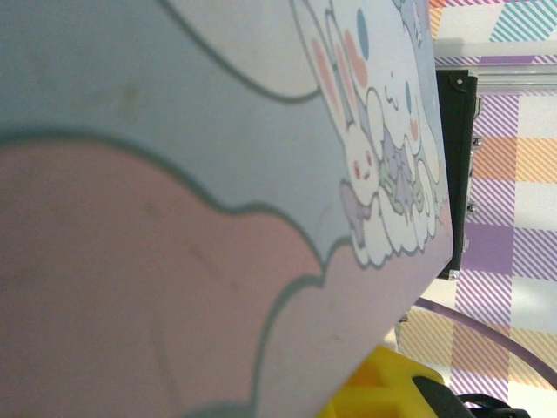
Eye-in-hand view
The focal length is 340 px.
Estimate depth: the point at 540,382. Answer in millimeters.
approx. 552 mm
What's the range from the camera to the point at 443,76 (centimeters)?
approx. 48.6 cm
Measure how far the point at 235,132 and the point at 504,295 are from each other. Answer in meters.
approx. 0.703 m
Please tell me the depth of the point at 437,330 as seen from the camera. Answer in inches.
approx. 24.1 in
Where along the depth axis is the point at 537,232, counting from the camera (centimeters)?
approx. 60.4 cm
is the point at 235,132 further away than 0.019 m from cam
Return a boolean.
true
